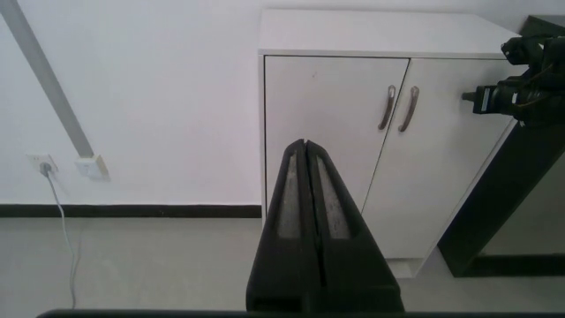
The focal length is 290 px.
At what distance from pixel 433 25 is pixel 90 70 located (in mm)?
745

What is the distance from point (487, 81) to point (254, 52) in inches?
17.74

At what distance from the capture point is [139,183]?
0.908m

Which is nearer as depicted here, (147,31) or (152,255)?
(147,31)

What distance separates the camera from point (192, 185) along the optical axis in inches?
36.14

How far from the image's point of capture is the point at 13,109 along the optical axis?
29.01 inches

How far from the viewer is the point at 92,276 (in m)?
0.862

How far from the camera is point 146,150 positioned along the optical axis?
2.713 ft

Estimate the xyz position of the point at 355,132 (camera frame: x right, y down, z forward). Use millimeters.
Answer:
(130, -54, 512)

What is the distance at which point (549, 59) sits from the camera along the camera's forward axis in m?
0.332

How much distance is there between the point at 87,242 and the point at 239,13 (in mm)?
855

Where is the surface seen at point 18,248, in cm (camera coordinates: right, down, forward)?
(-83.8, 27.4, 91.8)

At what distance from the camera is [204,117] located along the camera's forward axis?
2.494 feet

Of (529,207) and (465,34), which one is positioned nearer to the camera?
(465,34)

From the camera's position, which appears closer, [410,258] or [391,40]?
[391,40]

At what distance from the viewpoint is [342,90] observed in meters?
0.457

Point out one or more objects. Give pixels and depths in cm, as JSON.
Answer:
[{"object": "cabinet", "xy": [335, 132], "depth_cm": 51.0}]

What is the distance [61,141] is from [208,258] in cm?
53.6
